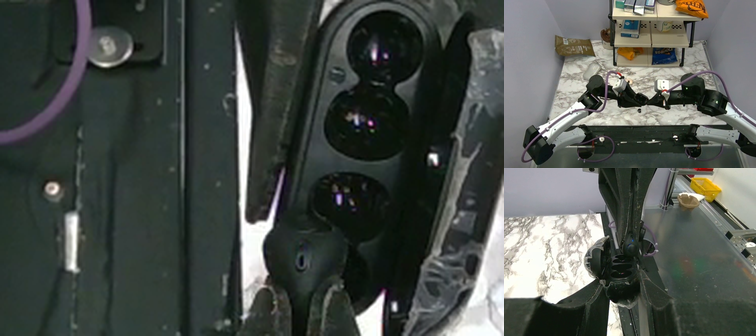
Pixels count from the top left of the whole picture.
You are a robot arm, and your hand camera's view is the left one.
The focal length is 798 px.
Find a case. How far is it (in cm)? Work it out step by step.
Position in the image: (367, 110)
Edge pixels: (295, 143), (499, 194)
Size in the image = √((499 - 295)² + (194 - 143)²) = 210 px
Physical size ≈ 4.1 cm
Depth = focal length · physical size / size in the image = 798 · 4.1 / 210 = 15.6 cm
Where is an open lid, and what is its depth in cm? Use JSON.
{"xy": [458, 189], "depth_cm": 14.4}
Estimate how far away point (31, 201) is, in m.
0.470
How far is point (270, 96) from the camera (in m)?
0.158
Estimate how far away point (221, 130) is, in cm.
50.3
